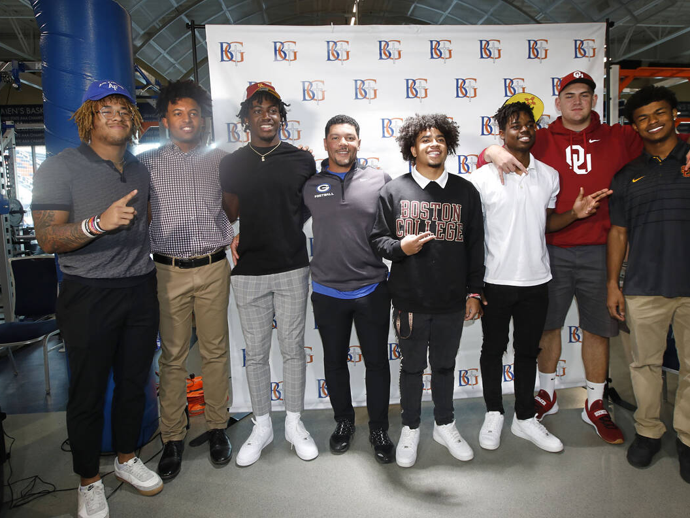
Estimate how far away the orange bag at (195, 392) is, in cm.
317.0
